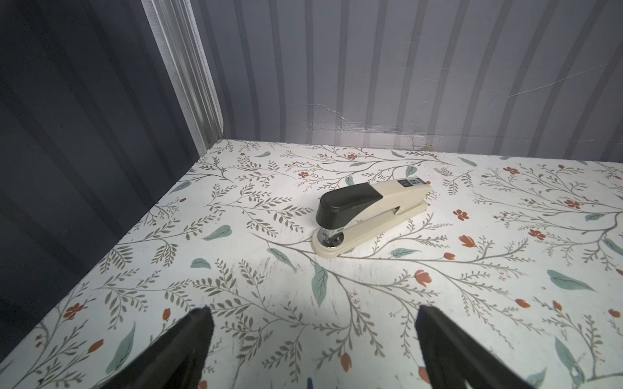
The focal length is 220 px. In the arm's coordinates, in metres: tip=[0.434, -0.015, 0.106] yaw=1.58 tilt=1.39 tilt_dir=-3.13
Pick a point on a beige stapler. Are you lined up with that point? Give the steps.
Beige stapler: pixel (384, 204)
Going straight down, the gripper lands at: (317, 385)
Error right in the image ~ 0.074 m
Error up in the image ~ 0.129 m
Image right, in the arm's axes = (cos(yaw), sin(yaw)) = (cos(1.58), sin(1.58)) = (-0.009, 1.000)
Image up, in the arm's axes = (-sin(yaw), cos(yaw)) = (-1.000, -0.009)
Move = error right * image right + error up * image up = 0.074 * (-0.009, 1.000) + 0.129 * (-1.000, -0.009) = (-0.130, 0.073) m
New position = tip + move = (0.434, -0.015) + (-0.130, 0.073) = (0.304, 0.058) m
Distance to move = sqrt((-0.130)**2 + 0.073**2) = 0.149 m
Lined up (within 0.02 m)? 0.149 >= 0.02, so no
